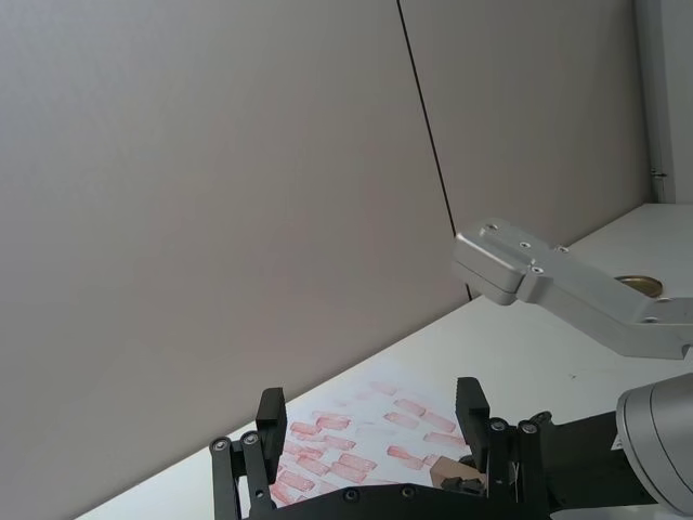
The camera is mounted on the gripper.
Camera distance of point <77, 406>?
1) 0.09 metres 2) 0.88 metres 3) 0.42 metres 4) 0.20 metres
3
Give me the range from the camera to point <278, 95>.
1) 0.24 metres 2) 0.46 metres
2
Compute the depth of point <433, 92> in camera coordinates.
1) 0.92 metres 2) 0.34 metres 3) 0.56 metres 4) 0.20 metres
3
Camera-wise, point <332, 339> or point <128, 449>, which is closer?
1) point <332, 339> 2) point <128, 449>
2
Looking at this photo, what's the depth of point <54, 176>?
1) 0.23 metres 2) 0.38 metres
2
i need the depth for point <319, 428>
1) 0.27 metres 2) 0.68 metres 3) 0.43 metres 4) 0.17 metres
3
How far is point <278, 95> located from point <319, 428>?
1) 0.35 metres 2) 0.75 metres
1
